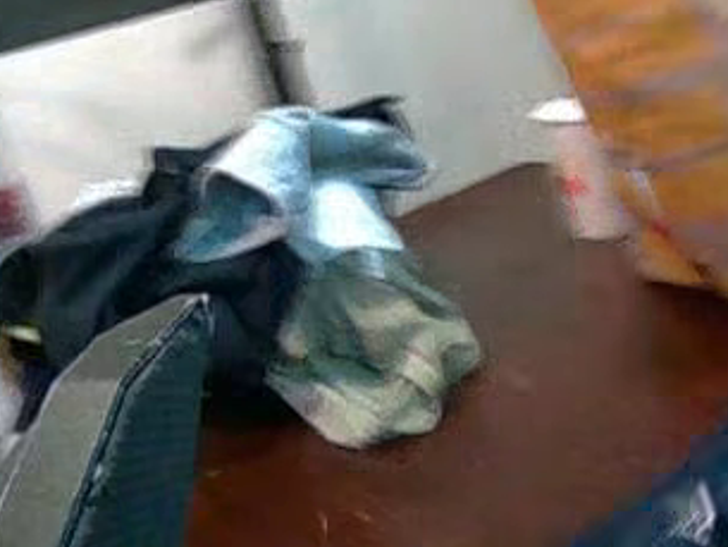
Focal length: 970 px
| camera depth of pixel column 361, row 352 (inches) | 23.6 |
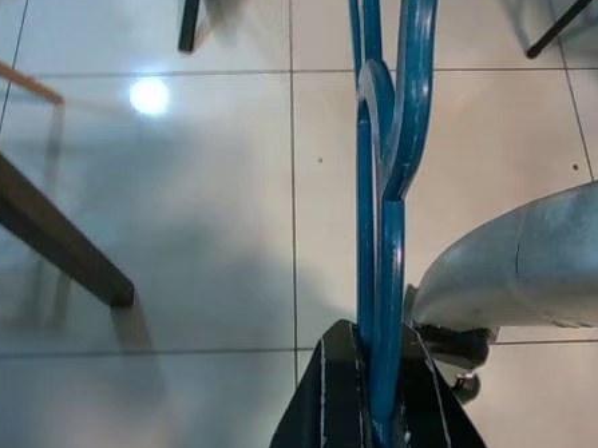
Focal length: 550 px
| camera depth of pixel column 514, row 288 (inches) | 14.5 |
